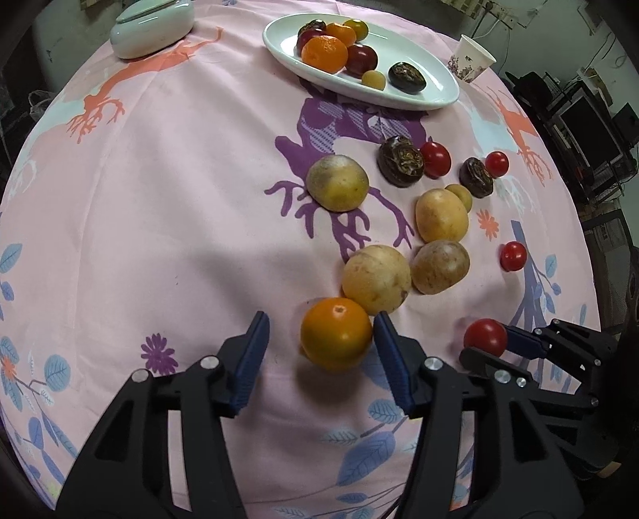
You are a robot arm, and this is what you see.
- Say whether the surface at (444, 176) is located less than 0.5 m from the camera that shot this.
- Yes
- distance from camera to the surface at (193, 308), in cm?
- 13.1 cm
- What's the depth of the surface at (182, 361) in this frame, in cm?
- 12.0 cm
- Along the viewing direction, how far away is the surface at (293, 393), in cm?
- 12.8 cm
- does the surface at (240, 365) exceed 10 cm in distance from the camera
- No
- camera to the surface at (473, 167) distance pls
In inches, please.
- 7.7 in
